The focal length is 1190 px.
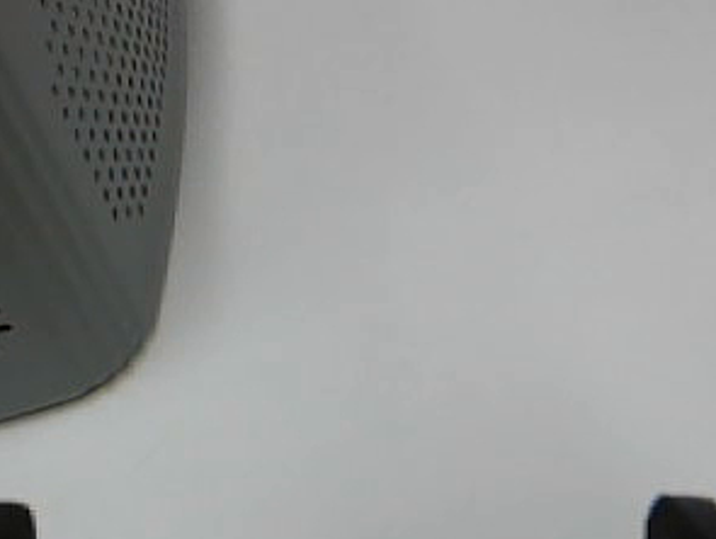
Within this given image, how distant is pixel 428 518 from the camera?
0.403 meters

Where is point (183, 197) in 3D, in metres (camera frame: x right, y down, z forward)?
(-0.077, -0.032, 0.526)

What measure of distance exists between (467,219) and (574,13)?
0.422 feet

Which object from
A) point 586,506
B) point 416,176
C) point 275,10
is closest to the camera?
point 586,506

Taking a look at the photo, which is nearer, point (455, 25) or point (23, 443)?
point (23, 443)

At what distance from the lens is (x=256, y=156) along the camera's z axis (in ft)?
1.749

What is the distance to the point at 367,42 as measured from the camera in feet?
1.859

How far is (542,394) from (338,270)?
10.2 centimetres

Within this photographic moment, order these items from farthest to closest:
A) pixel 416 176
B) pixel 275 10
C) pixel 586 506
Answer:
pixel 275 10 → pixel 416 176 → pixel 586 506

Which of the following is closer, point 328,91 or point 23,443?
point 23,443

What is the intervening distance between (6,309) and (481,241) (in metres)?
0.184

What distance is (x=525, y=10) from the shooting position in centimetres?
55.8

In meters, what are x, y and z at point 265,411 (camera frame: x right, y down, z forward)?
(-0.034, 0.053, 0.444)

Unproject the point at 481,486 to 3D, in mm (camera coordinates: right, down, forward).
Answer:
(42, 74, 407)

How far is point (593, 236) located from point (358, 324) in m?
0.097

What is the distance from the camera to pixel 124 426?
0.453 metres

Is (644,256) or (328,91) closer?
(644,256)

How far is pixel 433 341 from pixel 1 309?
0.157m

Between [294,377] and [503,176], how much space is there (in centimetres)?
12.4

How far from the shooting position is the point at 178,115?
54.0 cm

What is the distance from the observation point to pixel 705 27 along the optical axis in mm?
527

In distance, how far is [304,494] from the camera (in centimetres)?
41.9

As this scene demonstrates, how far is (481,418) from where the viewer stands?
1.390 ft
